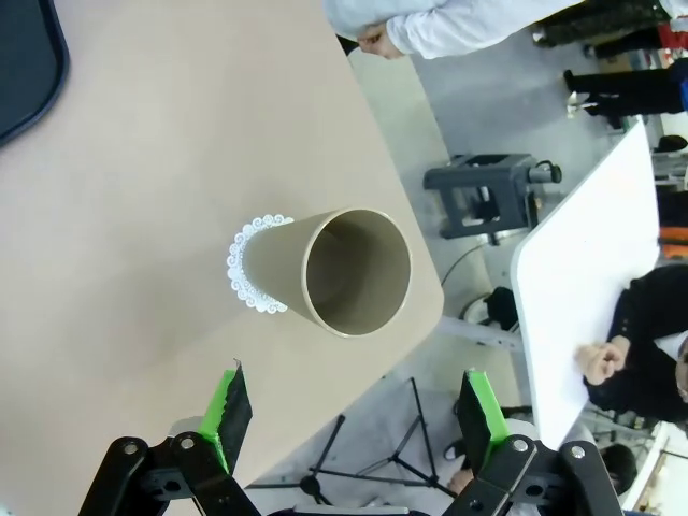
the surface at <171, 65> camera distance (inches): 12.1
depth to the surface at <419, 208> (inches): 66.5
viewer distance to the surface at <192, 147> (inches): 13.0
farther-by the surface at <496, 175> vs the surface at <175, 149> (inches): 44.1
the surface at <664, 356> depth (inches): 29.2
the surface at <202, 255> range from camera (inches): 13.6
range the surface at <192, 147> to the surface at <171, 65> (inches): 3.5
